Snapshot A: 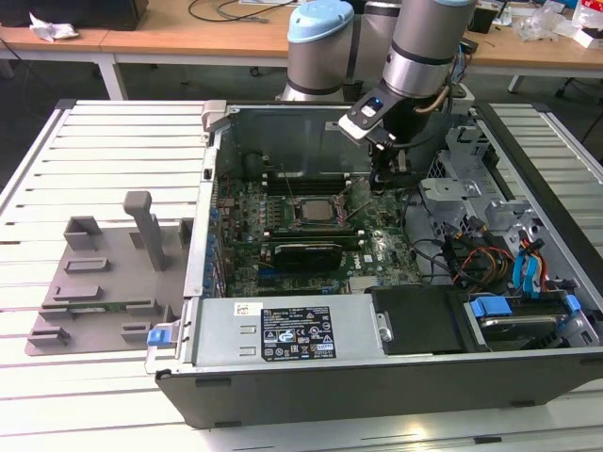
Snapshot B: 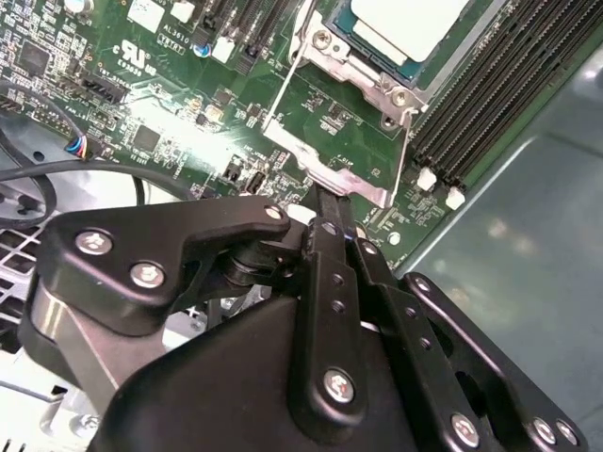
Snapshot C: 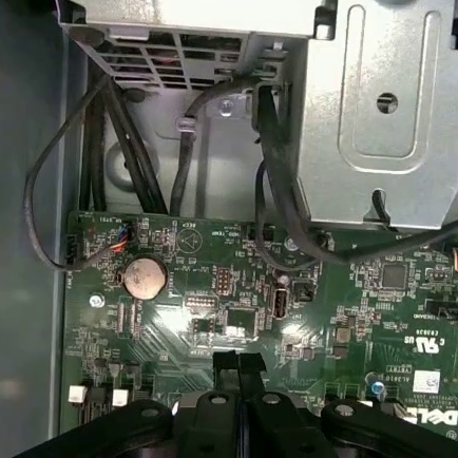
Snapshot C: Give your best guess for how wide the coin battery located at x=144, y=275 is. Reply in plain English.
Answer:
The coin battery located at x=144, y=275 is approximately 23 millimeters in width.
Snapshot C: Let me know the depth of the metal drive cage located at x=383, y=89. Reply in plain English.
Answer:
The camera sees the metal drive cage located at x=383, y=89 at a depth of 121 millimeters.
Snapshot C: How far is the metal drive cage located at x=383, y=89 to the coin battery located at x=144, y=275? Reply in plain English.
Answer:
The segment joining the metal drive cage located at x=383, y=89 and the coin battery located at x=144, y=275 has a length of 136 millimeters.
